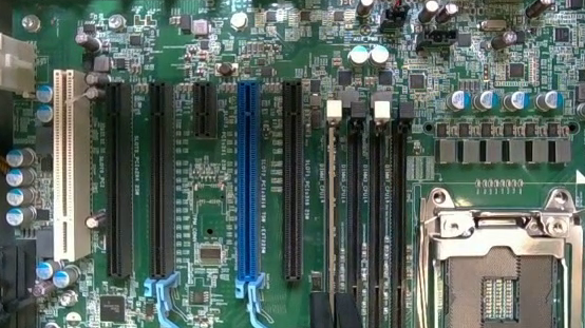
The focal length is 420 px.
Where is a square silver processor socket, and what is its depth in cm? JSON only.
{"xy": [497, 291], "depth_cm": 19.1}
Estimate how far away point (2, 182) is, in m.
0.196
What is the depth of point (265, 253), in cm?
19.6
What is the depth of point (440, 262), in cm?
19.1
